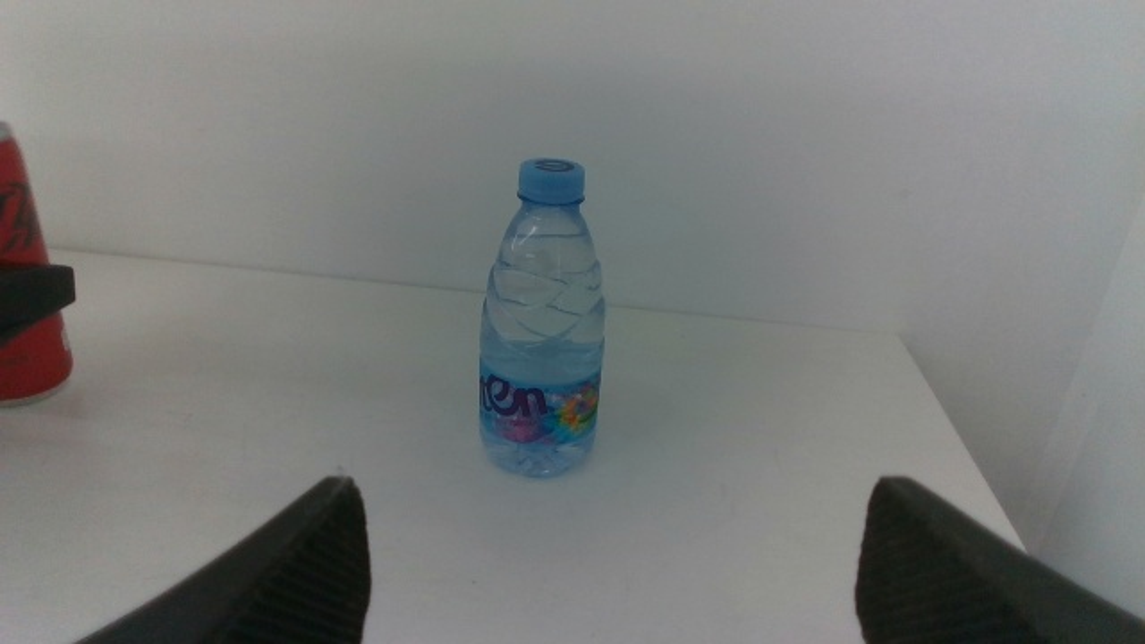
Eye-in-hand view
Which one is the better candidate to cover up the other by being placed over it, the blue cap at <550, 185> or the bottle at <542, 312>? the bottle
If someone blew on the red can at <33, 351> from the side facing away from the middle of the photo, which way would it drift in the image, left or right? right
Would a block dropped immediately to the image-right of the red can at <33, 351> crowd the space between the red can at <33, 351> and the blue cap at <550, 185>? yes
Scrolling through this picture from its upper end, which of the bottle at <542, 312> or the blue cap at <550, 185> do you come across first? the blue cap
